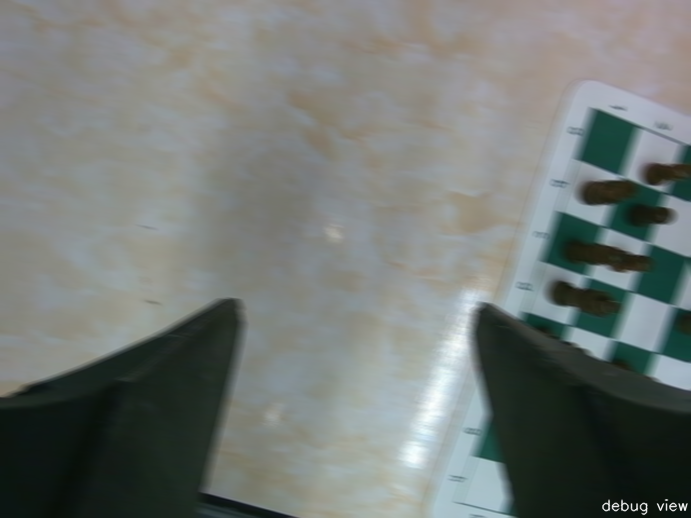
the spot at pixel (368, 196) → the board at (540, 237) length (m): 0.124
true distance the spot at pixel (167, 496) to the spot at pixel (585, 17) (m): 0.349
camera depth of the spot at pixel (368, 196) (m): 0.277
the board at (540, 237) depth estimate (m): 0.292
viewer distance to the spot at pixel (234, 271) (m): 0.273
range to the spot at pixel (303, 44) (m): 0.264
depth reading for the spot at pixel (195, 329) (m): 0.112
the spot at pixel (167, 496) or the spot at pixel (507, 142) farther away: spot at pixel (507, 142)
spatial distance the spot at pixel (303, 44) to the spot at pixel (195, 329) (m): 0.217
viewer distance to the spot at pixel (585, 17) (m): 0.281
